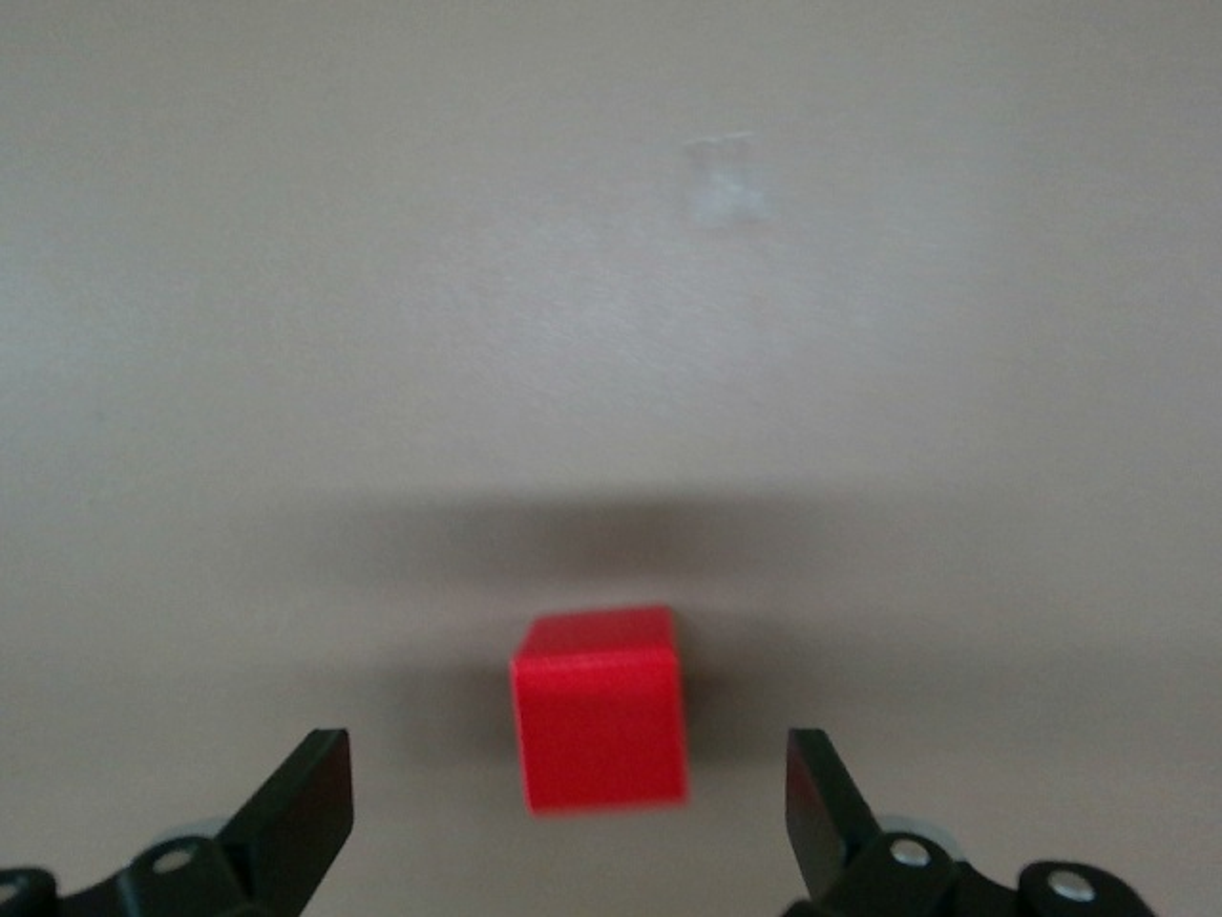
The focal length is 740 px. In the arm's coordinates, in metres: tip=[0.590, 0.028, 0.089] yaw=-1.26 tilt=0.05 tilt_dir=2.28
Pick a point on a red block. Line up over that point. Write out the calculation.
Red block: pixel (596, 673)
Going straight down, the gripper lands at: (588, 665)
Error right in the picture ≈ 0.003 m
Error up in the picture ≈ -0.002 m
Picture right, in the arm's axes = (cos(yaw), sin(yaw)) = (cos(-1.26), sin(-1.26)) = (0.306, -0.952)
Picture up, in the arm's axes = (-sin(yaw), cos(yaw)) = (0.952, 0.306)
Move = error right × picture right + error up × picture up = 0.003 × (0.306, -0.952) + (-0.002) × (0.952, 0.306) = (-0.001, -0.003) m
Target = tip + move = (0.590, 0.028) + (-0.001, -0.003) = (0.589, 0.025) m
Distance to move = √((-0.001)² + (-0.003)²) = 0.003 m
Lined up before moving (within 0.02 m)? 0.003 < 0.02, so yes
